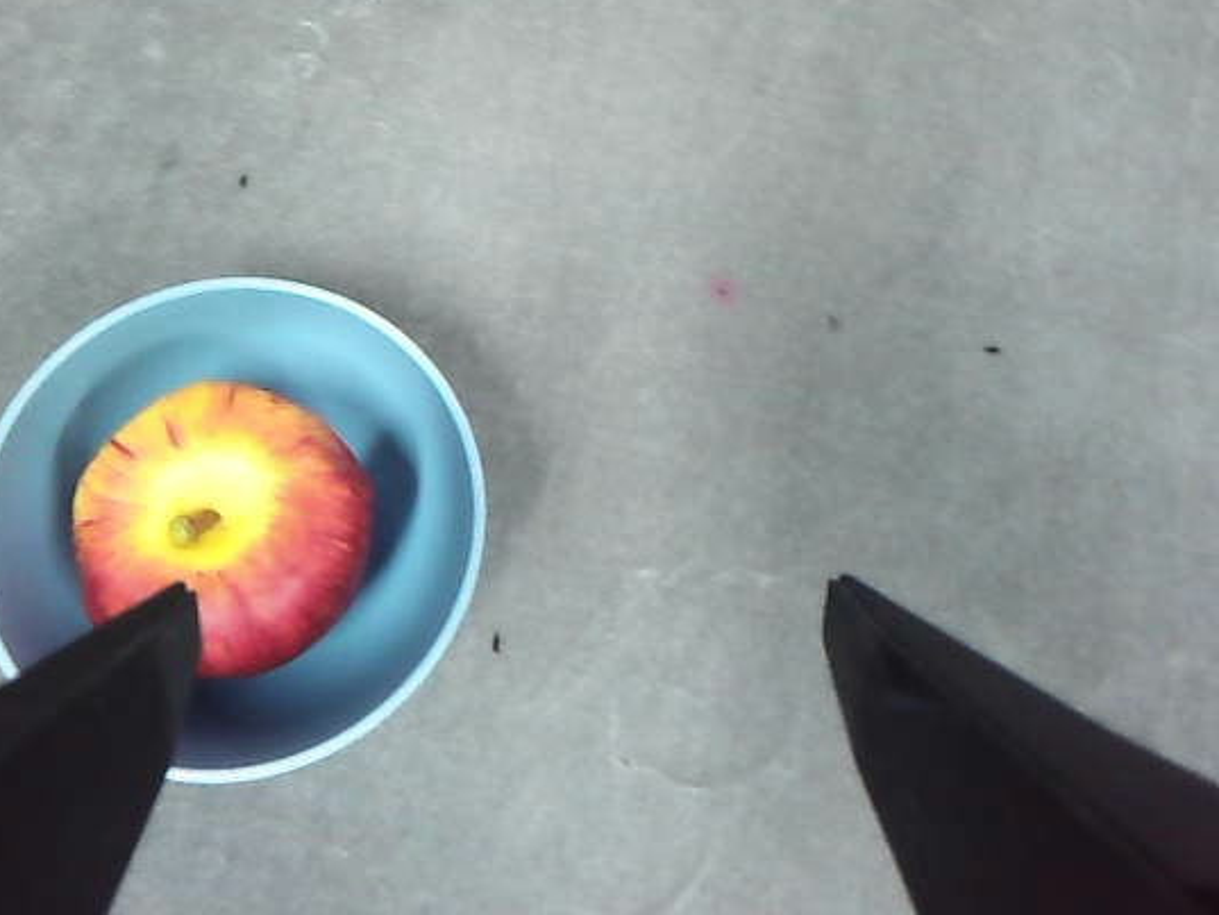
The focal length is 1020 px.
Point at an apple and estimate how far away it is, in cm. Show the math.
Position in the image: (228, 493)
Edges: (90, 461), (355, 591)
Size in the image = √((355 - 90)² + (591 - 461)²) = 295 px
Physical size ≈ 6.9 cm
Depth = focal length · physical size / size in the image = 1020 · 6.9 / 295 = 23.9 cm
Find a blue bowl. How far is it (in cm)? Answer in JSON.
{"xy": [298, 341], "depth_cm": 28.6}
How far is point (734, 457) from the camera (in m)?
0.320
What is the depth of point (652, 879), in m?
0.284
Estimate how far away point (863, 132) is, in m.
0.357
